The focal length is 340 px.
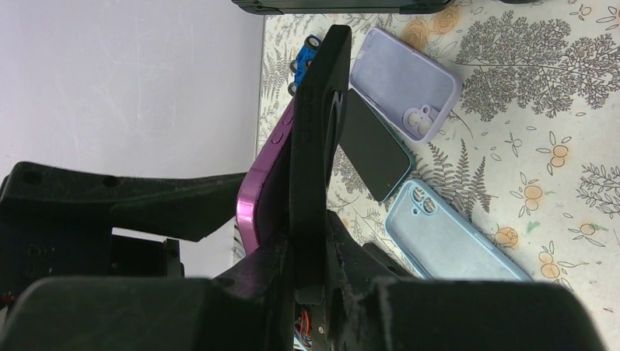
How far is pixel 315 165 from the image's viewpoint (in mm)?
125

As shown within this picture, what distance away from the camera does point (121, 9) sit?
0.612 metres

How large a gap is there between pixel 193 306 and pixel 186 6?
76.3 cm

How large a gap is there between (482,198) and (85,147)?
0.660 m

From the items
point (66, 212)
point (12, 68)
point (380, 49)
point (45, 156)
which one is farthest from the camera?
point (45, 156)

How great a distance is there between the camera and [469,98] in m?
0.308

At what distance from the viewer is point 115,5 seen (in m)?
0.606

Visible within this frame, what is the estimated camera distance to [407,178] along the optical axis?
0.370 meters

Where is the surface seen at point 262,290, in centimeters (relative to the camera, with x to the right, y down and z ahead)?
(-0.9, 2.2, 6.5)

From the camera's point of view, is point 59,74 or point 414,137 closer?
point 414,137

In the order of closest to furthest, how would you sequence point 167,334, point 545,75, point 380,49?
point 167,334, point 545,75, point 380,49

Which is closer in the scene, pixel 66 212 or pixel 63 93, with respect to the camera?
pixel 66 212

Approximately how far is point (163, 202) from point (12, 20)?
60.4 cm

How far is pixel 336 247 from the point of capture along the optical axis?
10.0 cm

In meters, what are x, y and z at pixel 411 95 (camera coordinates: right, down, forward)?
(0.108, -0.085, 0.358)

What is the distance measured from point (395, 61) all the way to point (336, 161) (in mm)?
158

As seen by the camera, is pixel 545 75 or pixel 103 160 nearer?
pixel 545 75

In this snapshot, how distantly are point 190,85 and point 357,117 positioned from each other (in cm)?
43.0

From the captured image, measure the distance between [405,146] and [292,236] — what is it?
11.10 inches

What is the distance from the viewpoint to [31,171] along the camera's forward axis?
0.158m

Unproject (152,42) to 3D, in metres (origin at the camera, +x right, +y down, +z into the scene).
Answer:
(-0.304, -0.257, 0.649)

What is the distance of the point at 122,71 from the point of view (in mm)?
631

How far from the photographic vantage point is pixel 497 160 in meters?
0.287
